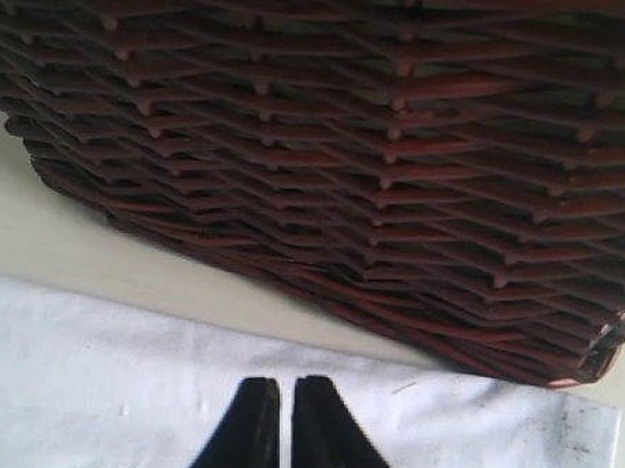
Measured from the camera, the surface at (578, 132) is 16.7 cm away.
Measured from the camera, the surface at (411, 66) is 16.3 cm away.
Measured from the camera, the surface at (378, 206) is 22.0 cm away.
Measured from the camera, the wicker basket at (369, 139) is 19.2 cm away.
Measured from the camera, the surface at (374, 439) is 28.9 cm away.
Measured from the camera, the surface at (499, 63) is 15.6 cm away.
